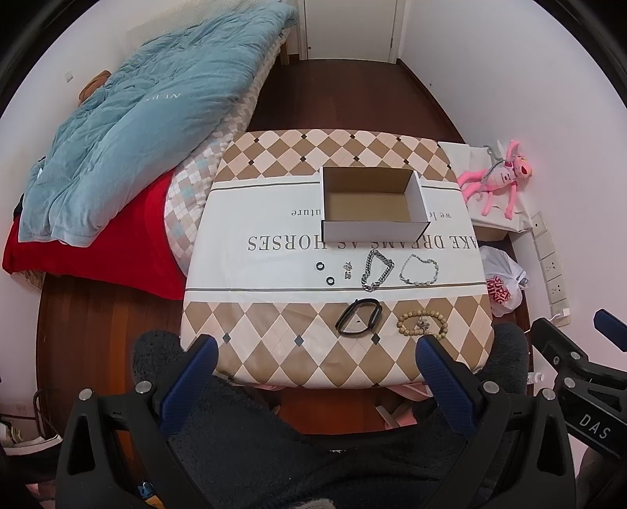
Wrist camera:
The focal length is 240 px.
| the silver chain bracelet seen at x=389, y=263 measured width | 4.1 centimeters |
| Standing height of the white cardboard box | 7.0 centimeters |
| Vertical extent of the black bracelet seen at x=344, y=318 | 2.7 centimeters |
